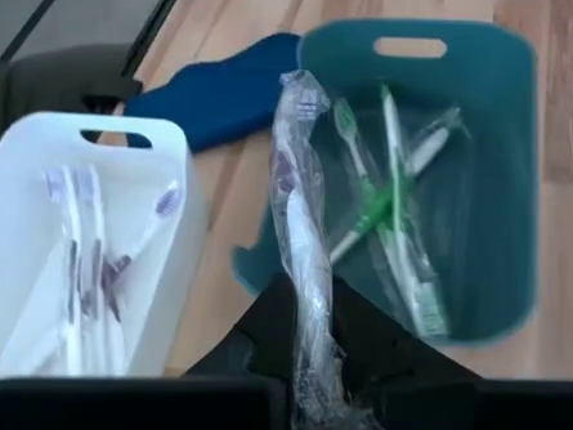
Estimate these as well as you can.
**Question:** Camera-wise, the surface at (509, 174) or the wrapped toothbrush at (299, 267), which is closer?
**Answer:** Looks like the wrapped toothbrush at (299, 267).

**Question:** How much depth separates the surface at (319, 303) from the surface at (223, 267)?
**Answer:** 21.2 cm more distance.

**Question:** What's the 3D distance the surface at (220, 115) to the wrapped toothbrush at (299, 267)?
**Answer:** Just about 27.9 cm.

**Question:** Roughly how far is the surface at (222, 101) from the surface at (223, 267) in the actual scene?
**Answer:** I get 15.0 cm.

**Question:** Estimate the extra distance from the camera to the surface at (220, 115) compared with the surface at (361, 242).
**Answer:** My estimate is 7.3 cm.

